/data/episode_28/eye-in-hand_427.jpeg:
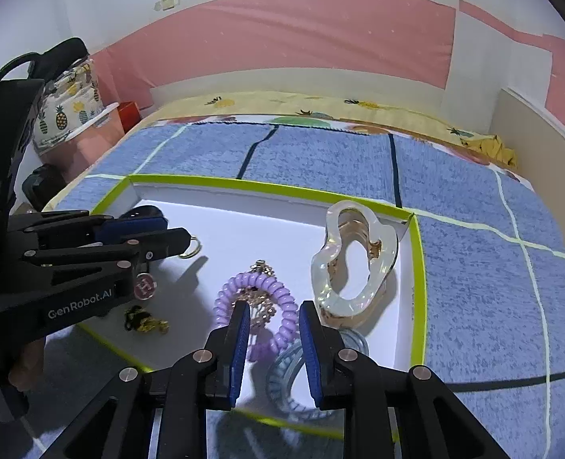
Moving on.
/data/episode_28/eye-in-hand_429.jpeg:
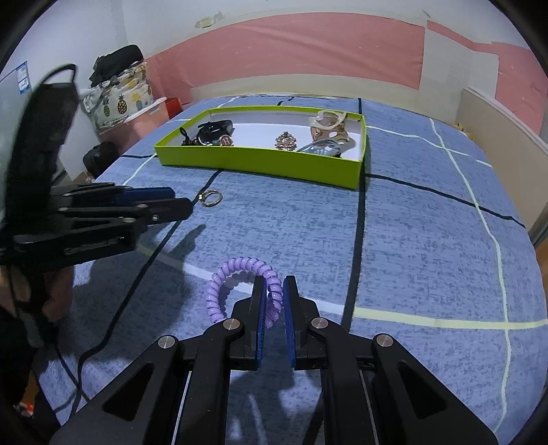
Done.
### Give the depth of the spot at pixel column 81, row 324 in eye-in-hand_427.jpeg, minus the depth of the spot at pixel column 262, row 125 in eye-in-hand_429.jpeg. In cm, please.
-19.2cm

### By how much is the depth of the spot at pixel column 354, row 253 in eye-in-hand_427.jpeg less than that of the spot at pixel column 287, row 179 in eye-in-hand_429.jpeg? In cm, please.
3.8cm

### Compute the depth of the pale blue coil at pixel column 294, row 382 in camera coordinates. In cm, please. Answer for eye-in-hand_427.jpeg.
11.8cm

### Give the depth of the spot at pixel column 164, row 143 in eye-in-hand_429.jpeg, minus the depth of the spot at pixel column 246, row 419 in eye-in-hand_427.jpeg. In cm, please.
16.8cm

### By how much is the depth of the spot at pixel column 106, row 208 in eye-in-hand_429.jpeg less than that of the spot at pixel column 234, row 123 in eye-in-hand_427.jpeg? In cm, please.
25.2cm

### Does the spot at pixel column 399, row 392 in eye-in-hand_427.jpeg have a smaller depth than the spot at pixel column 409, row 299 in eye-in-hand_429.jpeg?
yes

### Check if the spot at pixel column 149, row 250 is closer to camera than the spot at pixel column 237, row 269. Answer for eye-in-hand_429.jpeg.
no

